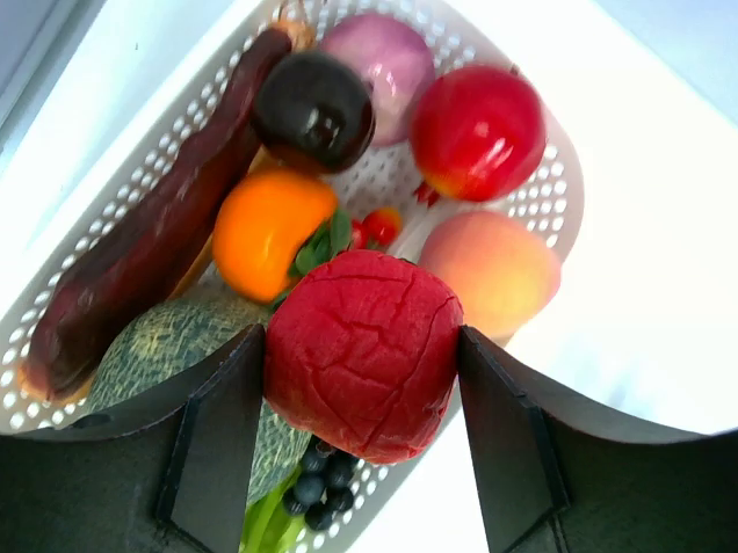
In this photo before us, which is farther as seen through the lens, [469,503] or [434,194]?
[469,503]

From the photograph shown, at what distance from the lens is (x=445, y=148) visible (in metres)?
0.245

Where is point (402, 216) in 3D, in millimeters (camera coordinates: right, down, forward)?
(22, -40, 303)

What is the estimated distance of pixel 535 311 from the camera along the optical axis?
25.0 centimetres

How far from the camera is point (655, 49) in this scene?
35.7 centimetres

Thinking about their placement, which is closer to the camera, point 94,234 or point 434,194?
point 94,234

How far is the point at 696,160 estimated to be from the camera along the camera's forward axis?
1.292 ft

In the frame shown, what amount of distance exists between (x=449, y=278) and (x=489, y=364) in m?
0.135

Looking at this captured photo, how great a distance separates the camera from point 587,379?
0.390m

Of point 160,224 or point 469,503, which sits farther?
point 469,503

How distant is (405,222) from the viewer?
303 millimetres

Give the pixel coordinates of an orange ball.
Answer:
(268, 225)

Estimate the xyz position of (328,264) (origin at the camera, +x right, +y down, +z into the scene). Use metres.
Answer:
(-0.013, -0.004, 0.144)

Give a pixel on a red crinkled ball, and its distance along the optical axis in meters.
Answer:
[370, 312], 0.129 meters

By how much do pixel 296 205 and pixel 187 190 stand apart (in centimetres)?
5.7

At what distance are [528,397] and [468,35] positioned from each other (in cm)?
25.0

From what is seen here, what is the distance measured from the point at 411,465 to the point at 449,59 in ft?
0.831

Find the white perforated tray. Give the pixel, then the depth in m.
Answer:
[544, 208], 0.311 m

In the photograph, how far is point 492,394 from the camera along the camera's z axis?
0.109 m

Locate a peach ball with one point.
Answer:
[492,271]

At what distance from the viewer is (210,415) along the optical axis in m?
0.092
